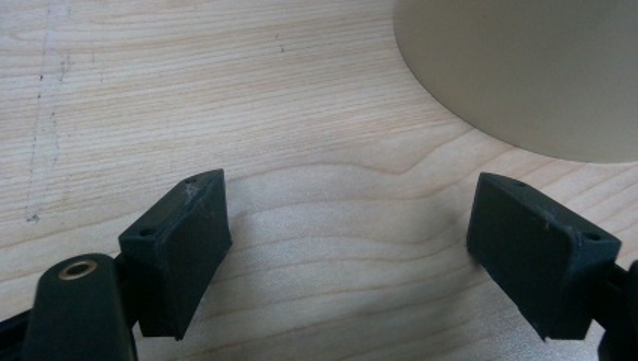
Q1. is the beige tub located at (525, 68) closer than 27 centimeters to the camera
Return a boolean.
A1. True

